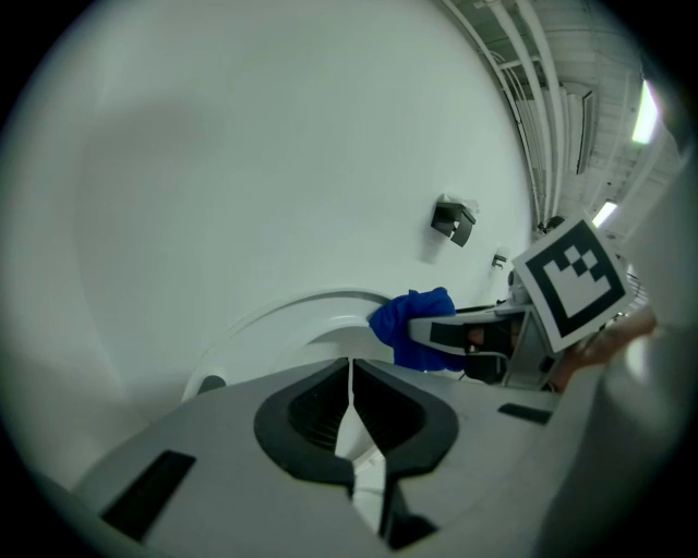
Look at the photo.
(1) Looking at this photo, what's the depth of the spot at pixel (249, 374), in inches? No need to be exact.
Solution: Estimated at 5 inches.
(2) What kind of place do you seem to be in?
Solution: I seem to be indoors beside a plain white wall, with pipes and bright lights overhead.
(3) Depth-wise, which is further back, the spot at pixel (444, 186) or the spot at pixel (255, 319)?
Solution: The spot at pixel (444, 186), it's more distant.
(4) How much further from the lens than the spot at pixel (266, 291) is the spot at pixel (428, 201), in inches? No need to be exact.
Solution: It's 7 inches deeper.
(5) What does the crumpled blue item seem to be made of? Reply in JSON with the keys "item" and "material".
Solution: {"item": "crumpled blue item", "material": "fabric"}
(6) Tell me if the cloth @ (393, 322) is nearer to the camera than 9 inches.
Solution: Yes
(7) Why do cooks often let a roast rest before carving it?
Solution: Resting helps the meat hold on to its juices, so less runs out when it is cut.
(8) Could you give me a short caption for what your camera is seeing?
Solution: A fisheye view past a gripper's jaws, with a second device holding a crumpled item near a pale wall.
